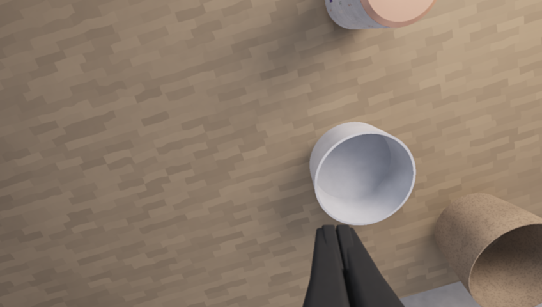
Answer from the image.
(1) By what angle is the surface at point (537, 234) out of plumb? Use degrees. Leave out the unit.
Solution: 7
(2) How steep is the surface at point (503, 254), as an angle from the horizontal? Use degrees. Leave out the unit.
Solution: 82
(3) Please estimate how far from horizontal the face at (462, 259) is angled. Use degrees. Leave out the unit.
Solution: 85
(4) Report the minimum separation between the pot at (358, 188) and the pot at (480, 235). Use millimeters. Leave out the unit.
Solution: 91
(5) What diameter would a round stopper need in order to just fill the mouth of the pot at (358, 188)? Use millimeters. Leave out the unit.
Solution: 111
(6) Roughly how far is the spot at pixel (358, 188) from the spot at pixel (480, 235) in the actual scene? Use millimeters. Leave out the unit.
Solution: 146
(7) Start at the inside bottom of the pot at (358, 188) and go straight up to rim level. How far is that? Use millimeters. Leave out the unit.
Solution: 53
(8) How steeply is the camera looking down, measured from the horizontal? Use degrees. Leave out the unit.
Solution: 70
